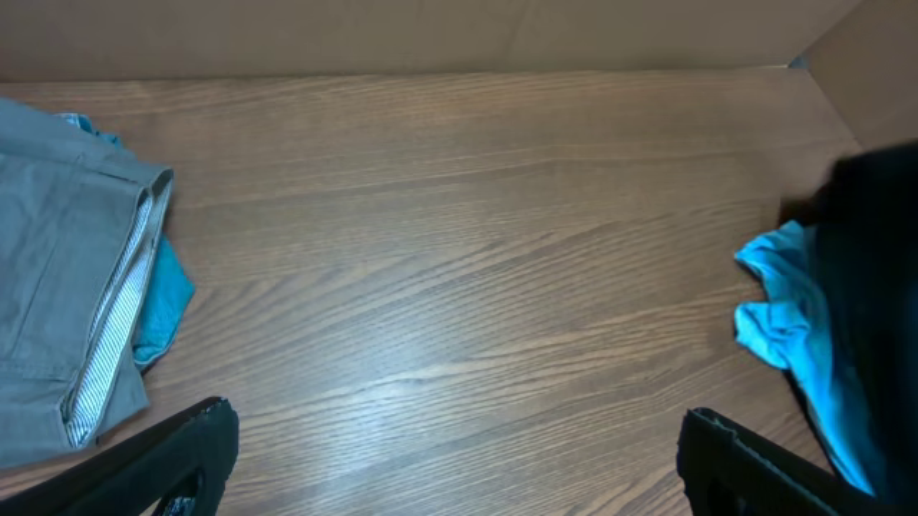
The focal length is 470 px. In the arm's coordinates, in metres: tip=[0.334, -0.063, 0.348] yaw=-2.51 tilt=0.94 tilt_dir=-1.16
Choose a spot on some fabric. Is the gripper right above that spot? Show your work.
Fabric: at (83, 198)
Where the gripper would land: (341, 468)
Gap right in the picture ≈ -0.208 m
Gap up in the picture ≈ 0.168 m
Picture right, in the arm's axes = (cos(yaw), sin(yaw)) = (cos(-2.51), sin(-2.51)) = (-0.807, -0.590)
Picture up, in the arm's axes = (-sin(yaw), cos(yaw)) = (0.590, -0.807)
Move = gap right × picture right + gap up × picture up = -0.208 × (-0.807, -0.590) + 0.168 × (0.590, -0.807) = (0.267, -0.013) m
Goal = tip + move = (0.334, -0.063) + (0.267, -0.013) = (0.601, -0.076) m
Distance to move = √(0.267² + (-0.013)²) = 0.267 m
Lined up (within 0.02 m)? 0.267 ≥ 0.02, so no
